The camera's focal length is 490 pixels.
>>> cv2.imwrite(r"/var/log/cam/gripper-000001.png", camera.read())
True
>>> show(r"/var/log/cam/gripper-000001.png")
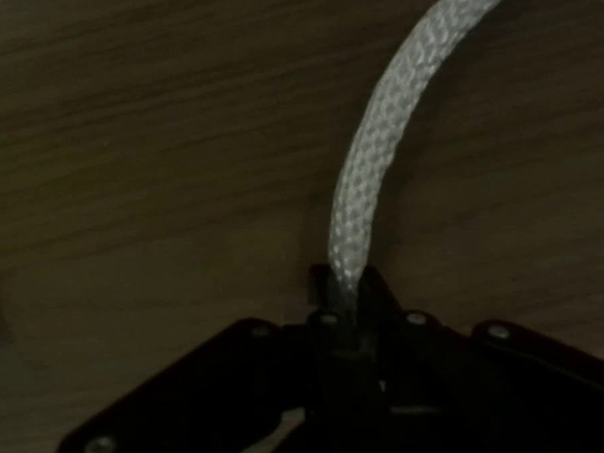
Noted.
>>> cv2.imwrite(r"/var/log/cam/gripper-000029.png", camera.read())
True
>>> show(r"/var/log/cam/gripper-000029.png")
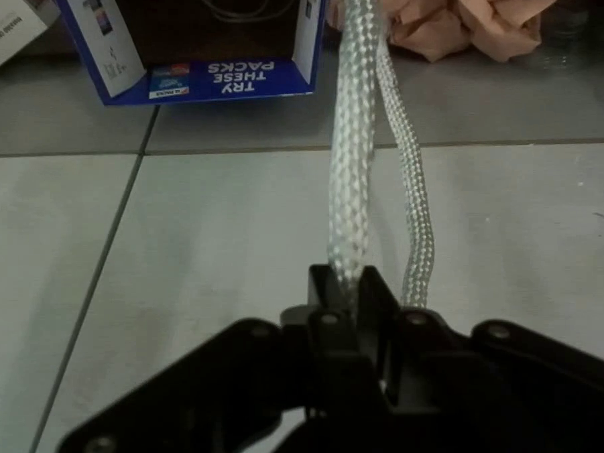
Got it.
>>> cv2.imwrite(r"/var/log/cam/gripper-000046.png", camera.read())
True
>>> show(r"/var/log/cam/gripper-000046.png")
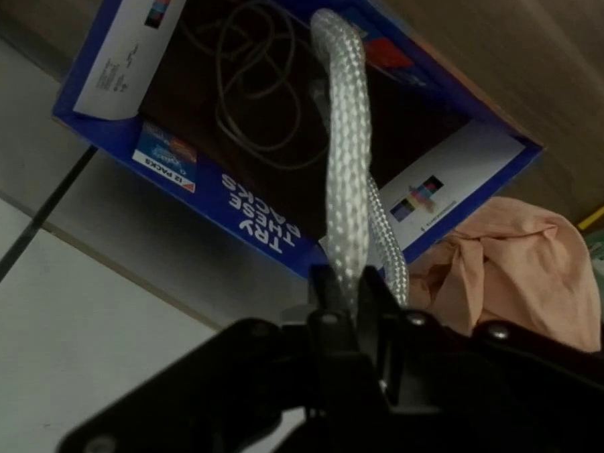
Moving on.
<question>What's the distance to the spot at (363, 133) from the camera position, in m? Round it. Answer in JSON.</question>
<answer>{"answer_m": 0.17}</answer>
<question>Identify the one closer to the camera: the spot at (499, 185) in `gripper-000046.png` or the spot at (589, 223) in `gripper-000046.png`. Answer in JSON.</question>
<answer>{"answer": "spot at (499, 185) in `gripper-000046.png`"}</answer>
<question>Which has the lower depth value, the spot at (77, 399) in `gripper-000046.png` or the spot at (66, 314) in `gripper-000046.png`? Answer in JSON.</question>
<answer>{"answer": "spot at (77, 399) in `gripper-000046.png`"}</answer>
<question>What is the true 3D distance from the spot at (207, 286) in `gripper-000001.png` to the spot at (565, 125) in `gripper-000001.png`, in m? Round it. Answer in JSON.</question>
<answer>{"answer_m": 0.14}</answer>
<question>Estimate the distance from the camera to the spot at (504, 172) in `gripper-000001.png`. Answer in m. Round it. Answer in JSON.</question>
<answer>{"answer_m": 0.18}</answer>
